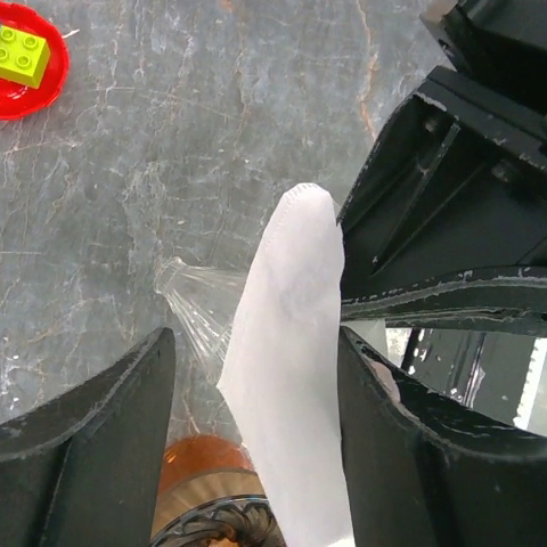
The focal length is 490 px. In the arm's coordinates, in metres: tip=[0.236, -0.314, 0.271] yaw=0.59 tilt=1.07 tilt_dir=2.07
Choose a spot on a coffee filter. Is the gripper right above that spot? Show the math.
Coffee filter: at (284, 331)
Spot straight below the gripper: (246, 337)
Error right in the image ≈ 0.011 m
Error up in the image ≈ 0.002 m
Image right, in the arm's axes = (cos(yaw), sin(yaw)) = (cos(0.59), sin(0.59)) = (0.831, 0.556)
Image up, in the arm's axes = (-sin(yaw), cos(yaw)) = (-0.556, 0.831)
Move = error right × image right + error up × image up = 0.011 × (0.831, 0.556) + 0.002 × (-0.556, 0.831) = (0.008, 0.008) m
New position = tip + move = (0.236, -0.314) + (0.008, 0.008) = (0.244, -0.306) m
Length of the move = √(0.008² + 0.008²) = 0.011 m
Lined up (within 0.02 m)? 0.011 < 0.02, so yes
